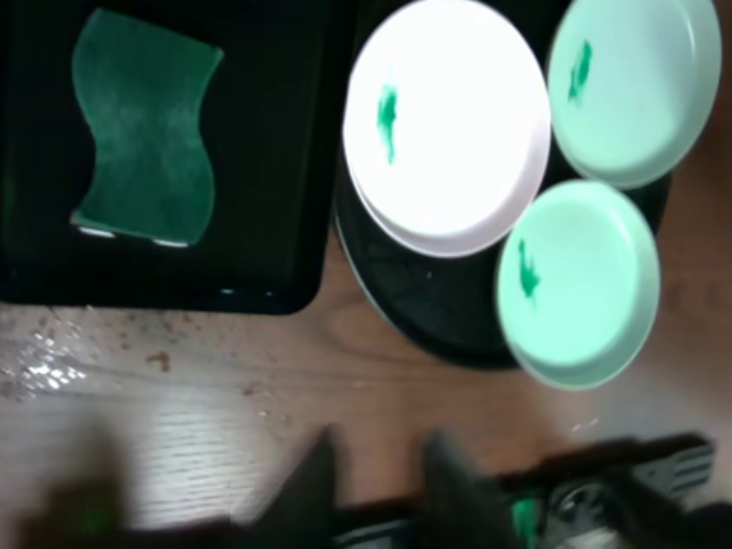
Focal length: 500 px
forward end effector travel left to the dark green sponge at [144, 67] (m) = 0.21
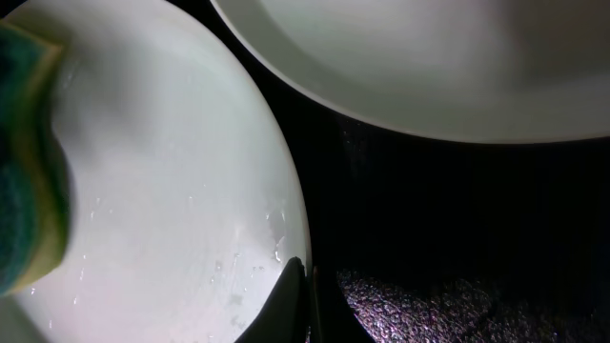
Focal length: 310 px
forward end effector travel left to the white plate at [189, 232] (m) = 0.03
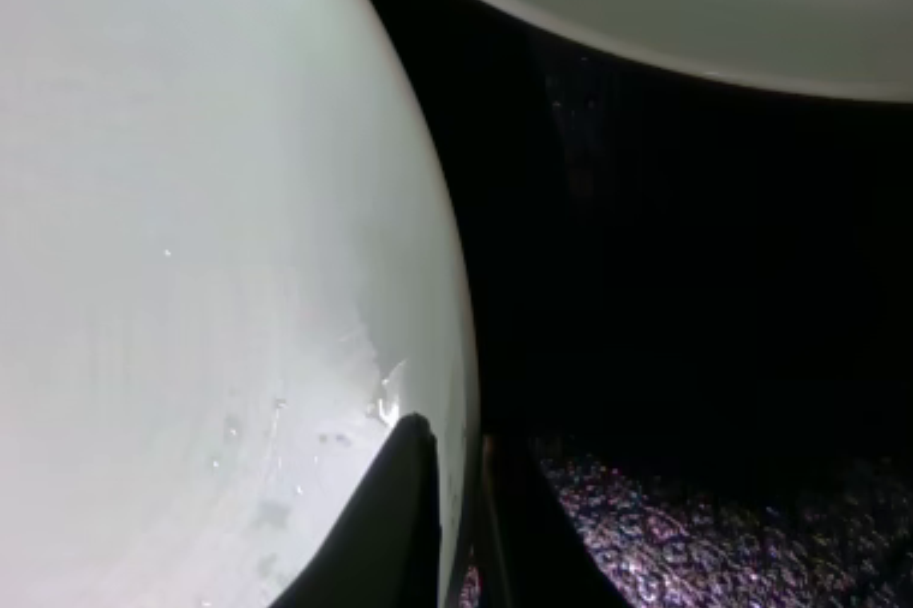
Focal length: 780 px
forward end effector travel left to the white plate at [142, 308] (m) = 0.03
